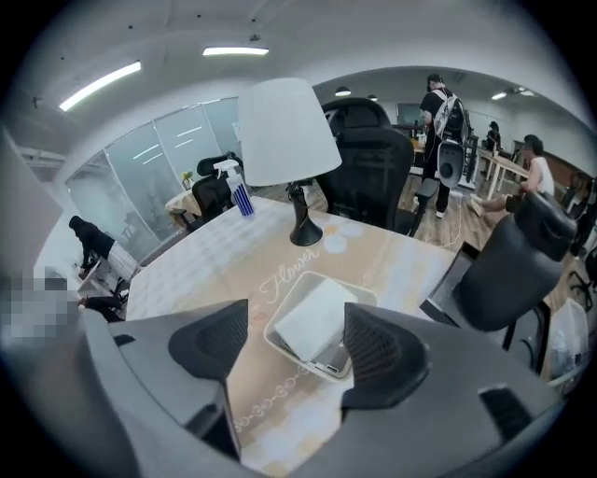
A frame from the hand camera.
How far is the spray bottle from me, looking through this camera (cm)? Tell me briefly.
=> The depth at the spray bottle is 53 centimeters.
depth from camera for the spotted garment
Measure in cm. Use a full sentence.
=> I can't tell, because I don't see any spotted garment.
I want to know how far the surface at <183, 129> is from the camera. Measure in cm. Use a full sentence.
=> Relative to the camera, the surface at <183, 129> sits at a depth of 203 centimeters.
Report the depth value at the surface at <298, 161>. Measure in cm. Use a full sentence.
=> The distance from the camera to the surface at <298, 161> comes out to 21 centimeters.
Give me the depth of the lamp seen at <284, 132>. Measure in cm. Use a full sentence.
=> The camera is separated from the lamp seen at <284, 132> by 20 centimeters.
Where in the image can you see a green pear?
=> I can't see the green pear here.
